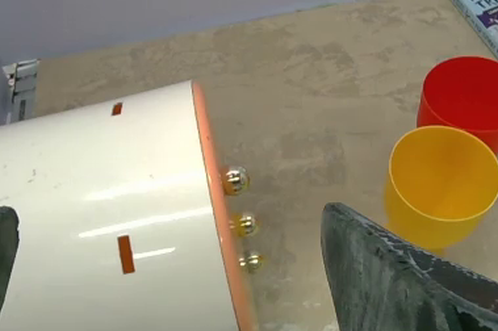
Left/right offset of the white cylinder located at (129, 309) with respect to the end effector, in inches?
That's 1.2in to the left.
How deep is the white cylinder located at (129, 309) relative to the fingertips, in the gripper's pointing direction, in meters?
0.044m along the approach axis.
